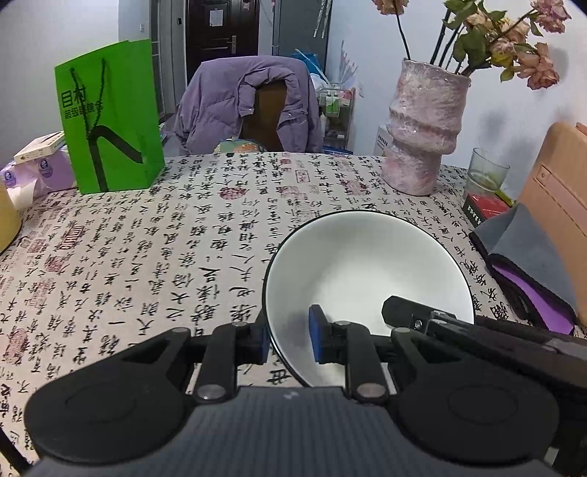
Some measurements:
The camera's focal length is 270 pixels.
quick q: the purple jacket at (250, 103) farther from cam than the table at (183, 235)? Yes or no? yes
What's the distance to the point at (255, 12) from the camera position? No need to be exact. Looks like 325 cm.
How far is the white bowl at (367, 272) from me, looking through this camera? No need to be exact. 18 cm.
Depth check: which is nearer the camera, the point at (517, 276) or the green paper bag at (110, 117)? Closer: the point at (517, 276)
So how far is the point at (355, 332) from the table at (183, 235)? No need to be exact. About 32 cm, straight-line.
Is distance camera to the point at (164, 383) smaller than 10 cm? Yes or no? yes
